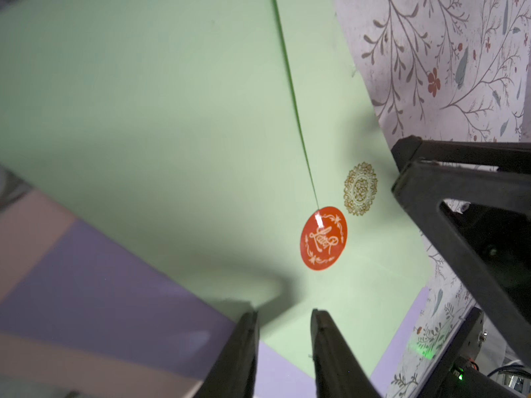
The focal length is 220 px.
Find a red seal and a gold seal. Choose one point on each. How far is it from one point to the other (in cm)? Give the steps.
Red seal: pixel (324, 238), depth ≈ 9.9 cm
Gold seal: pixel (360, 188), depth ≈ 10.8 cm
Offset across the image ≈ 2.8 cm
Depth offset = 10.8 − 9.9 = 0.9 cm
Straight-line distance = √(offset across the image² + depth offset²) = √(2.8² + 0.9²) = 2.9 cm
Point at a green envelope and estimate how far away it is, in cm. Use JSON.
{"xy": [160, 120], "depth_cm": 6.0}
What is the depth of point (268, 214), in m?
0.082
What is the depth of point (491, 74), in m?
0.212
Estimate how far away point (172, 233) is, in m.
0.064
